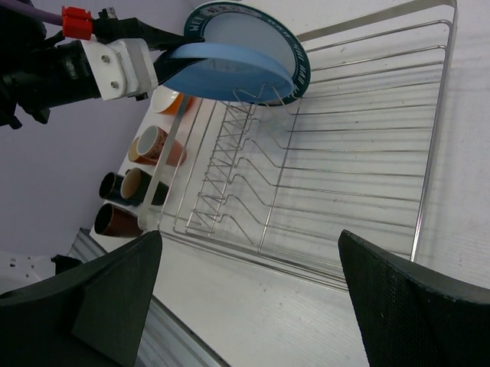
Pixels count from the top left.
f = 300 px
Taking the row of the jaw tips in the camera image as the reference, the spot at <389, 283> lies below it.
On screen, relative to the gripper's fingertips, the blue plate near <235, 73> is higher.
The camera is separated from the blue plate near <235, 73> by 43 cm.
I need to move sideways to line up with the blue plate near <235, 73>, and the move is 2 cm left.
